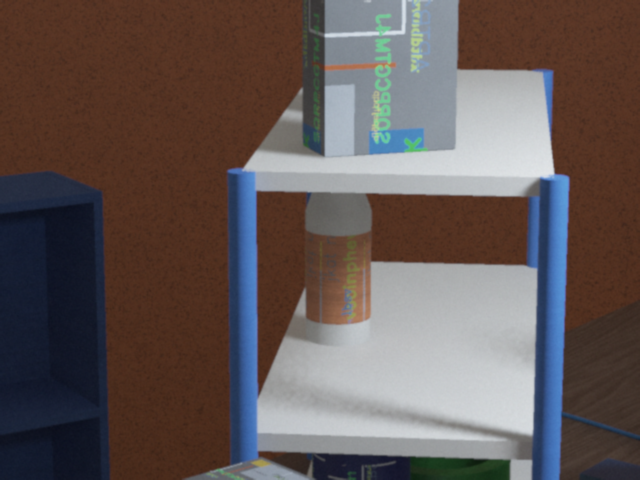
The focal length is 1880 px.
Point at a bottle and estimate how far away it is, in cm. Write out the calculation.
Position in the image: (338, 269)
Edges: (306, 269), (370, 269)
Apparent size = 370 - 306 = 64 px
Physical size ≈ 4.3 cm
Depth = focal length × physical size / apparent size = 1880 × 4.3 / 64 = 126.3 cm
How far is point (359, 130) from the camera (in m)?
1.09
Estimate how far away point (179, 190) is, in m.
3.83
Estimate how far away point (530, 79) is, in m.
1.39
